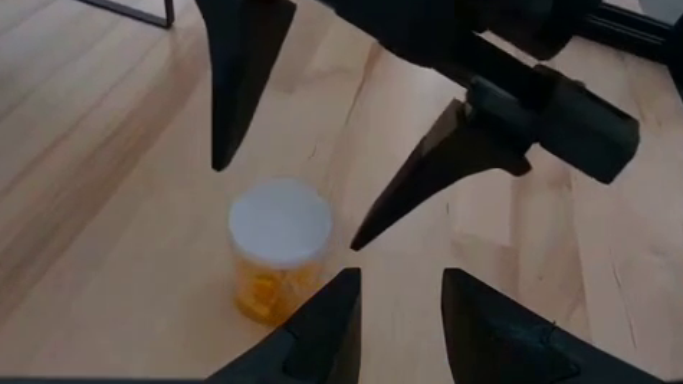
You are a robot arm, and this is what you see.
(1) If you measured straight from the spot at pixel column 351, row 181 to the spot at pixel column 9, row 246 with a ruler, what would you get (meters)? Digits only.
Solution: 0.194
(2) depth of the spot at pixel column 99, row 118
Use meters. Digits only.
Solution: 0.313
(3) Tell me the distance from the viewpoint to the spot at pixel column 19, row 30. Use meters. Digits only.
Solution: 0.358
(4) Say how far the spot at pixel column 19, row 30 is from the spot at pixel column 558, row 124. Use meters. Digits only.
Solution: 0.387
(5) The spot at pixel column 17, row 30 to the spot at pixel column 99, row 118, how far (meters)? Digits only.
Solution: 0.116
